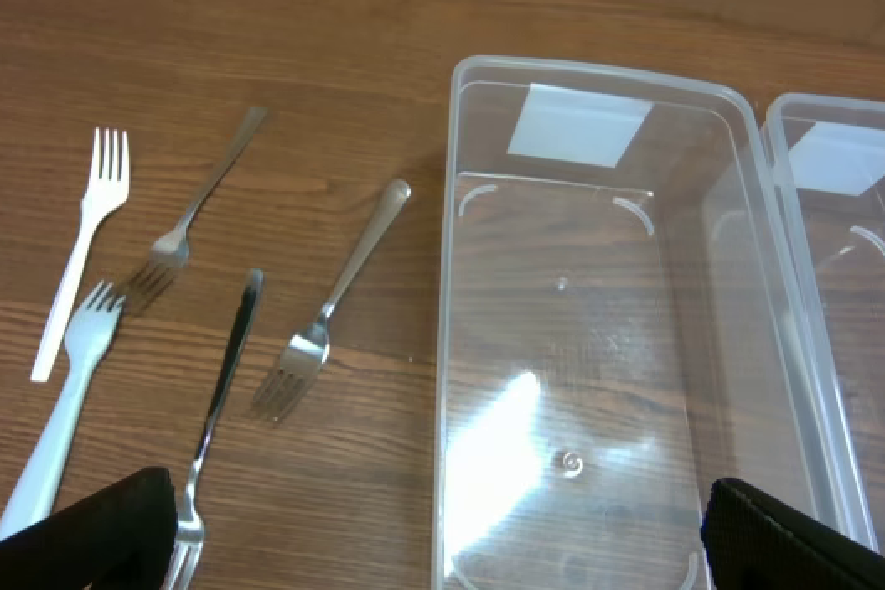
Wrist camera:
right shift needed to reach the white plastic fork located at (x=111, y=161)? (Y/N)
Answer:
N
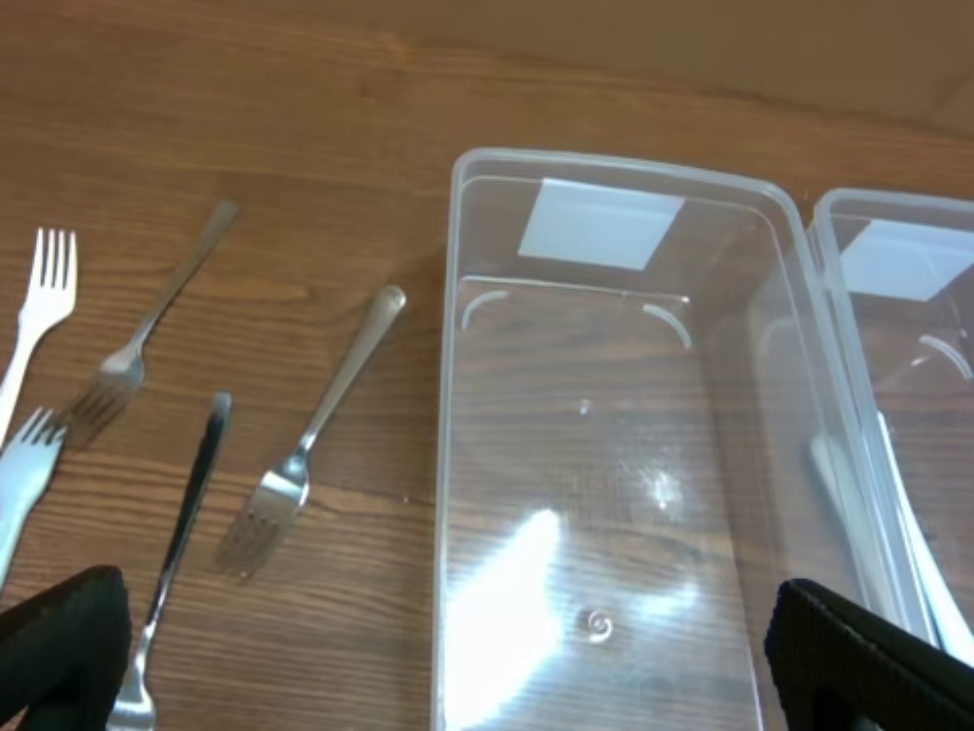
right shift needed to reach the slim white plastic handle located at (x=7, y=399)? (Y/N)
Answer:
N
